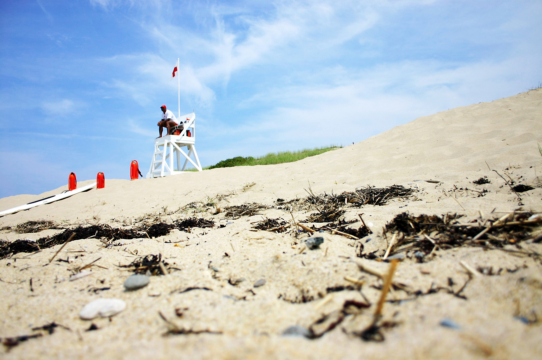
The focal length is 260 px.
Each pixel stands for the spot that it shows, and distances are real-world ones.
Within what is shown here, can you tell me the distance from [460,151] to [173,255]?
458 centimetres

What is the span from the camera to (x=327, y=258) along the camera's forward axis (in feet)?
5.66

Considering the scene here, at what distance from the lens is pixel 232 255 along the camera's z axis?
2055 mm

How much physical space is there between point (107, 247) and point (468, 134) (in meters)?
5.89

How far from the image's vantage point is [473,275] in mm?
1282

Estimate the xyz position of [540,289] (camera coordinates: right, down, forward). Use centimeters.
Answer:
(112, 45, 109)

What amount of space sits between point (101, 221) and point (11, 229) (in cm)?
238

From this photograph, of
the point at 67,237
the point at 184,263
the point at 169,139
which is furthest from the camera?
the point at 169,139

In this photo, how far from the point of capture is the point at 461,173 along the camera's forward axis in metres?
3.52

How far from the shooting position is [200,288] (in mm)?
1520

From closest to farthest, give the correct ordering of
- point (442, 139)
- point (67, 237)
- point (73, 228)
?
point (67, 237), point (73, 228), point (442, 139)

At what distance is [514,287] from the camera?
114 centimetres

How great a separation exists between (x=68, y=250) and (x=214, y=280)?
67.4 inches

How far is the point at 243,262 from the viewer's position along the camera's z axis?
1899 mm

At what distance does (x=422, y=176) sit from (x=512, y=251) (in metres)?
2.60

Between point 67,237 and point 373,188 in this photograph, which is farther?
point 373,188

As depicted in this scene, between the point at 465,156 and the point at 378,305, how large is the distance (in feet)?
13.5

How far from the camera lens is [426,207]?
2596 mm

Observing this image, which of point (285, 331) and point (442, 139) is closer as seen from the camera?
point (285, 331)

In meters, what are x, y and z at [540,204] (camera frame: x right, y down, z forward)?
(2.19, 0.20, 2.15)

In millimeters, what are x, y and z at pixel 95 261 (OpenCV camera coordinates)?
(-1340, 625, 2018)

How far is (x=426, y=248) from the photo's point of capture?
1.69 m
